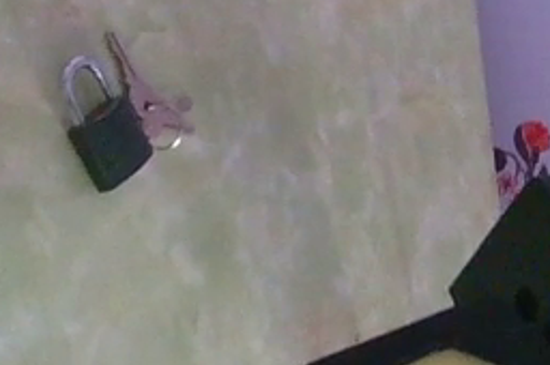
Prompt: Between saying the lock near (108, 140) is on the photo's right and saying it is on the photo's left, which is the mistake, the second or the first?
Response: The first

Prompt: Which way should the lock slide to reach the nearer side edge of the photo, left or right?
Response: Left

